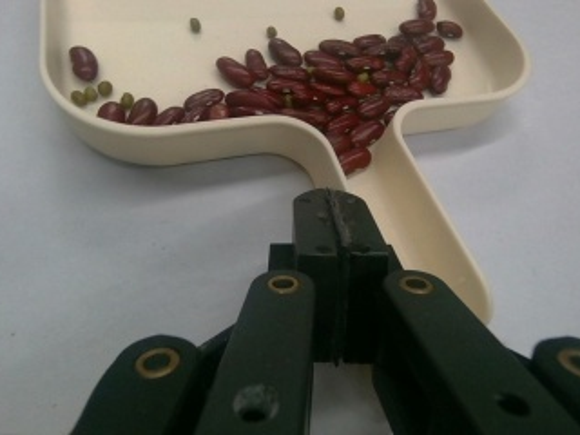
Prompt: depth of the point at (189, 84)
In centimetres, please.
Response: 14.2

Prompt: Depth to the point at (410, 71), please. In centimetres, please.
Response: 15.3

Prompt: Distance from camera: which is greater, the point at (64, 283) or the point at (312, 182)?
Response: point at (312, 182)

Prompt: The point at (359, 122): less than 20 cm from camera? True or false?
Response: true

